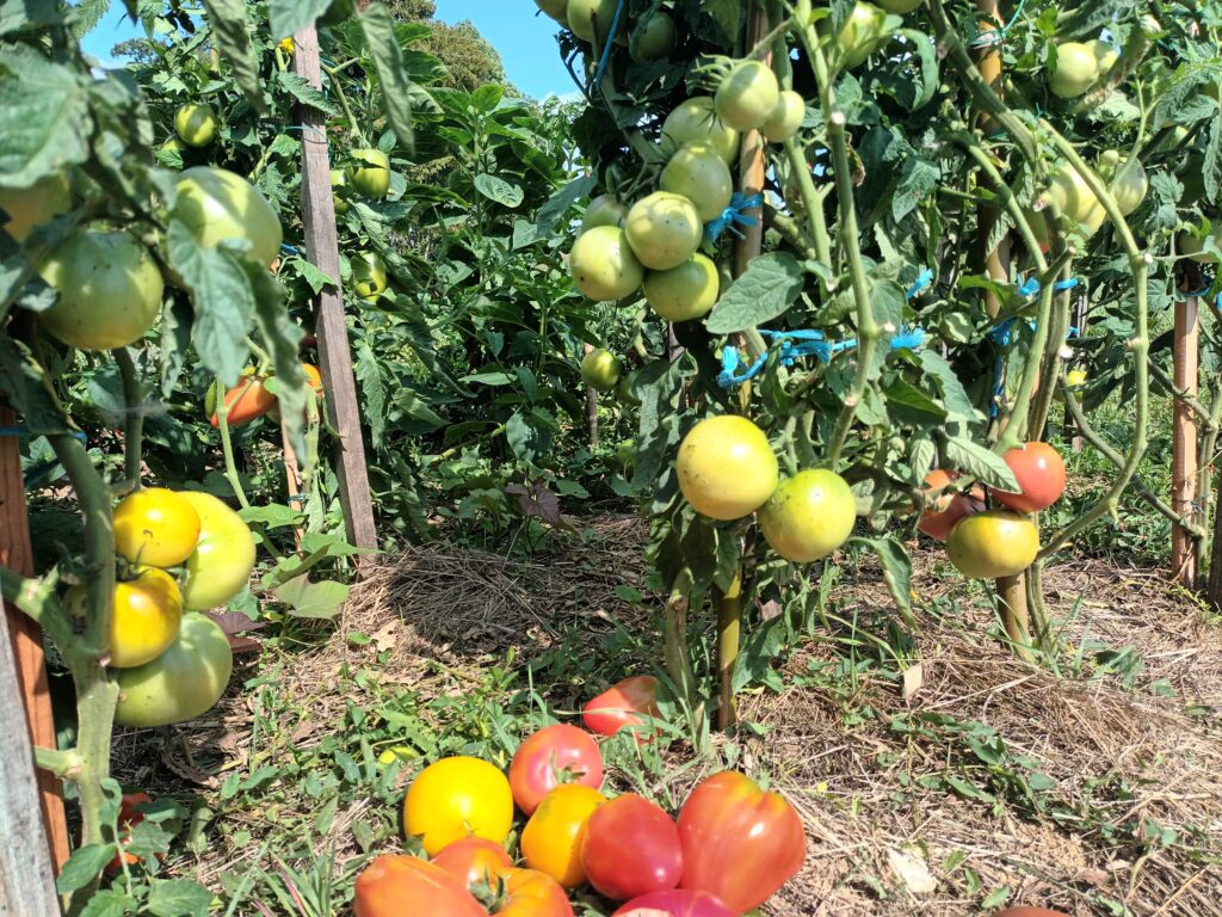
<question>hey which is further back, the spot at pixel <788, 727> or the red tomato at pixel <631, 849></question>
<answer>That's the spot at pixel <788, 727>.</answer>
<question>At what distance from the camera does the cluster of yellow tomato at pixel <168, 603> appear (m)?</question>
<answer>The depth is 0.725 m.</answer>
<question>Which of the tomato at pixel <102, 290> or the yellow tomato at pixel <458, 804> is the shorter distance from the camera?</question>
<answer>The tomato sits closer.</answer>
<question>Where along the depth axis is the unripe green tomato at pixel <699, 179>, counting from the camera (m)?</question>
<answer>The camera is 0.834 m from the unripe green tomato at pixel <699, 179>.</answer>
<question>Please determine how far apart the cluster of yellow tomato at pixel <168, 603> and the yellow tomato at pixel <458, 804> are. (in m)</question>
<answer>My estimate is 0.273 m.</answer>
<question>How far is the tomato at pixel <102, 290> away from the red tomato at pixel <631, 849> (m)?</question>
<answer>Looks like 0.484 m.</answer>
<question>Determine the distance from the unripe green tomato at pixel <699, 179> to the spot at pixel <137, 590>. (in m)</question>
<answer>About 0.458 m.</answer>
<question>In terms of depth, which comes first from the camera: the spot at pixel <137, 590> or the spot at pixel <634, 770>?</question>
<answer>I'd say the spot at pixel <137, 590>.</answer>
